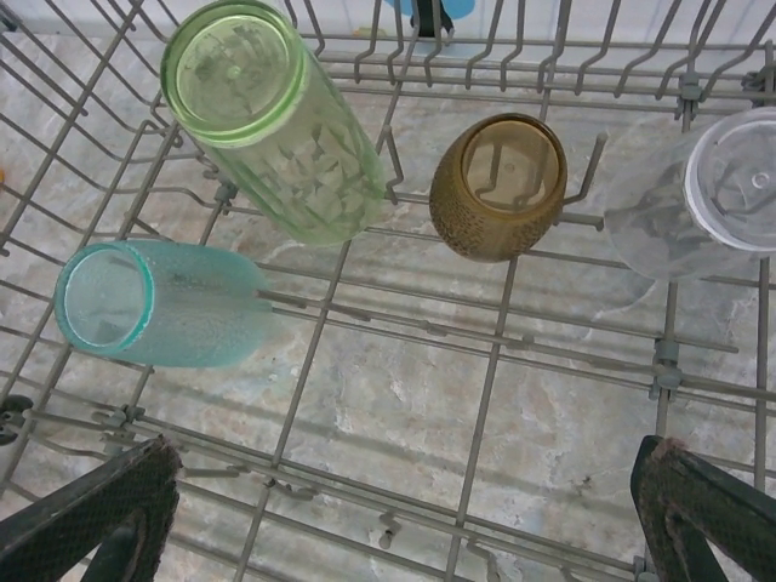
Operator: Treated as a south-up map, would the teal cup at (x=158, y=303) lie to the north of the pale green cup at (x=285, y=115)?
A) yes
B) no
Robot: A
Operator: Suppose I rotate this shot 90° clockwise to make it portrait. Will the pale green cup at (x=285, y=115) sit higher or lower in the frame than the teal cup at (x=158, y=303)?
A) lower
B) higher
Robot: A
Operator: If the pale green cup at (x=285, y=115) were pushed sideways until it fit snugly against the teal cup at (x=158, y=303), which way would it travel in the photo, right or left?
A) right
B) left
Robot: B
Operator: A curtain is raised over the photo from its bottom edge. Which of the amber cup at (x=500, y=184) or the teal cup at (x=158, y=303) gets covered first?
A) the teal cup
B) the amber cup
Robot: A
